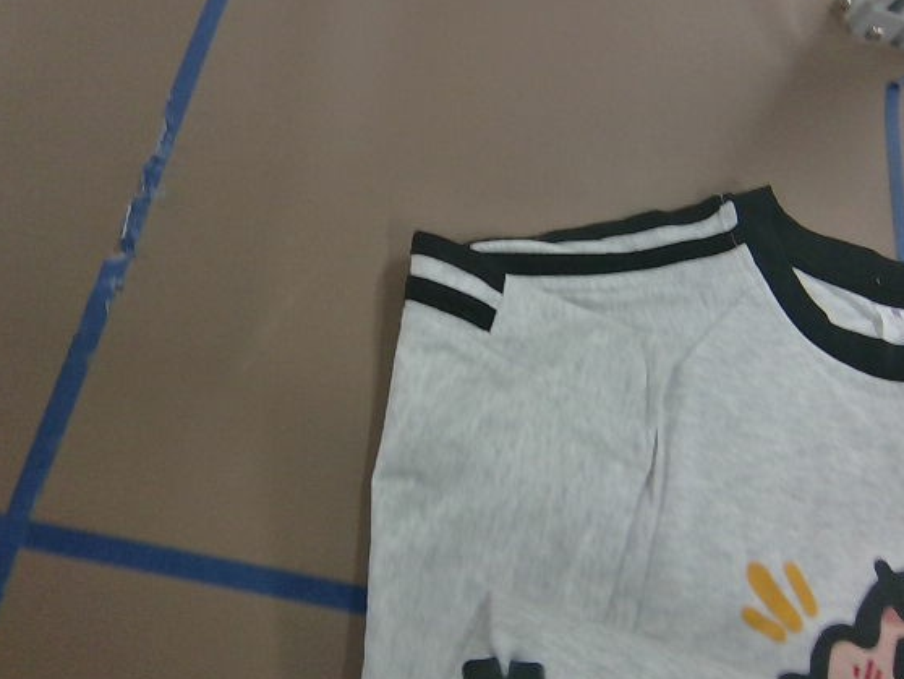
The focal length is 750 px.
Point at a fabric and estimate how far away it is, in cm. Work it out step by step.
Pixel: (671, 425)
Edge pixels: (666, 214), (666, 644)
Apparent span = 644 - 214 = 430 px
Actual span ≈ 20.8 cm
Depth = focal length × actual span / apparent span = 750 × 20.8 / 430 = 36.3 cm
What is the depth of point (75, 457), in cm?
29.9
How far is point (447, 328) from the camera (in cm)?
34.5
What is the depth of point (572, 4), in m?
0.445
